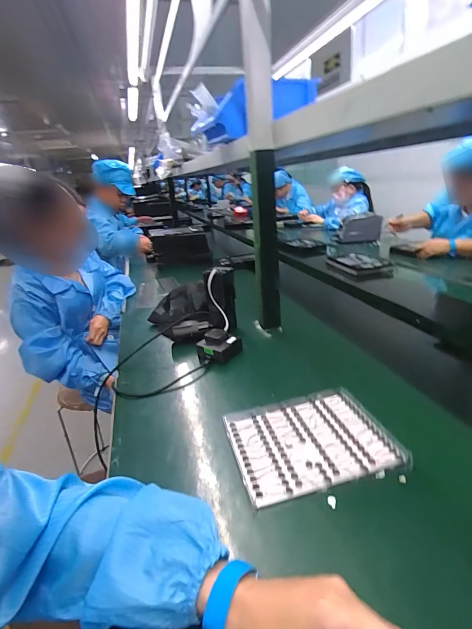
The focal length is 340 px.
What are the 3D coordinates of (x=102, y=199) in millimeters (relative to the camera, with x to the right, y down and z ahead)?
(-691, -598, 1771)

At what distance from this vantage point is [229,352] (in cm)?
70.4

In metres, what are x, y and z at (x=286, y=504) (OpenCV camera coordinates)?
(0.058, 0.220, 0.395)

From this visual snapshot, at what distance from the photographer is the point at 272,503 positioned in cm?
39.6

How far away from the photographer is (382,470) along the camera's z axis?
0.425m

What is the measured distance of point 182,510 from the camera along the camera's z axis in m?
0.332

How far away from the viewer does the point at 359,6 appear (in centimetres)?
140.6

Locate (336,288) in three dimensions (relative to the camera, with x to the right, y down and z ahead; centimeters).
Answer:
(32.8, -8.6, 111.2)

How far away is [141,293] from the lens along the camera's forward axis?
1.232 m

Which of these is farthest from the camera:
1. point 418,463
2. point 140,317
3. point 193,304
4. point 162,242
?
point 162,242

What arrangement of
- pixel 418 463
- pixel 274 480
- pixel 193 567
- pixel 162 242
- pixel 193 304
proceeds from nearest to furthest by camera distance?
pixel 193 567
pixel 274 480
pixel 418 463
pixel 193 304
pixel 162 242

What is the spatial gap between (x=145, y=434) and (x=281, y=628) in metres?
0.342

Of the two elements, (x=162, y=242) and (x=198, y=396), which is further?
(x=162, y=242)

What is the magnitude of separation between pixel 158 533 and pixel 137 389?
0.363m

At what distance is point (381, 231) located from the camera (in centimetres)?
162.1

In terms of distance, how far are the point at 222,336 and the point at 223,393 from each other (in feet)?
0.487

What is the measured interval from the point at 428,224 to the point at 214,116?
1.096m

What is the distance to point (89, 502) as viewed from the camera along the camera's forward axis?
0.359m

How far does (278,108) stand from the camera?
1.042 m

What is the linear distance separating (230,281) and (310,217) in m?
1.454

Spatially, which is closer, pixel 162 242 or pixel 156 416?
pixel 156 416

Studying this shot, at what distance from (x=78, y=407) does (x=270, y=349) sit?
724 millimetres

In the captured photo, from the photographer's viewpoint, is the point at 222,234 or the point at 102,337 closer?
the point at 102,337
